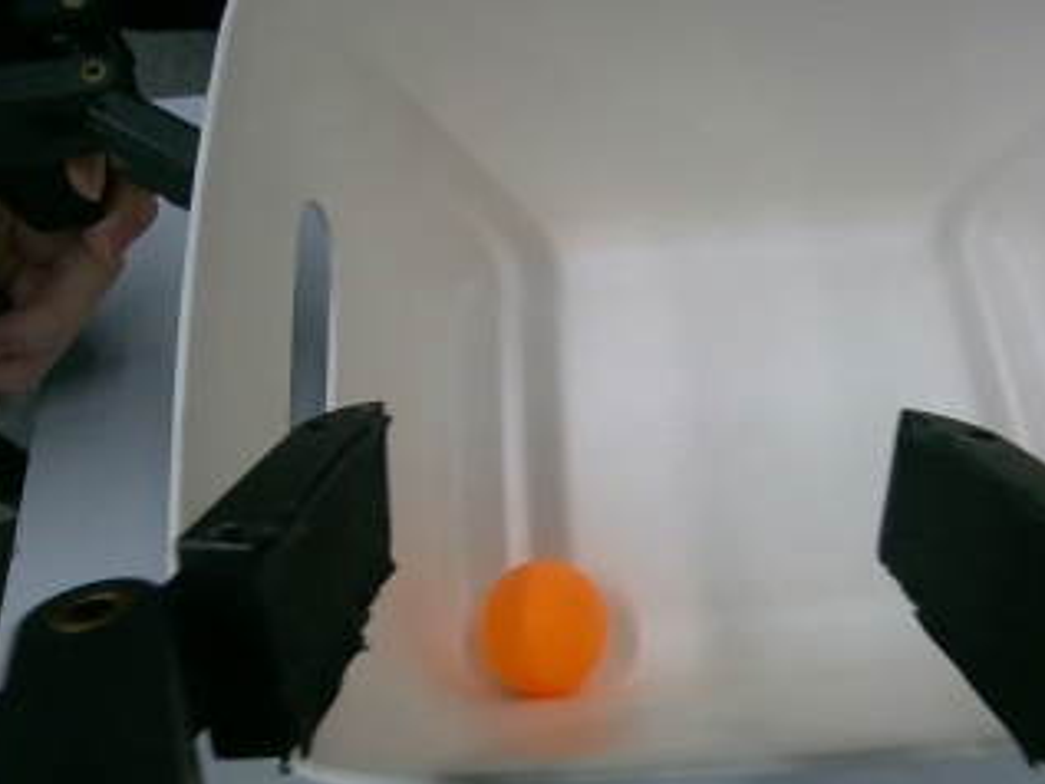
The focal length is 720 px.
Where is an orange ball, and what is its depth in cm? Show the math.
Pixel: (545, 627)
Edge pixels: (473, 629), (611, 629)
Span in the image = 611 - 473 = 138 px
Real span ~ 4.5 cm
Distance from the camera = focal length * real span / span in the image = 720 * 4.5 / 138 = 23.5 cm
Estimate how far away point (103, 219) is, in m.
0.201
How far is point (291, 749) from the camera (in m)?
0.073
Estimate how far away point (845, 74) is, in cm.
22.6
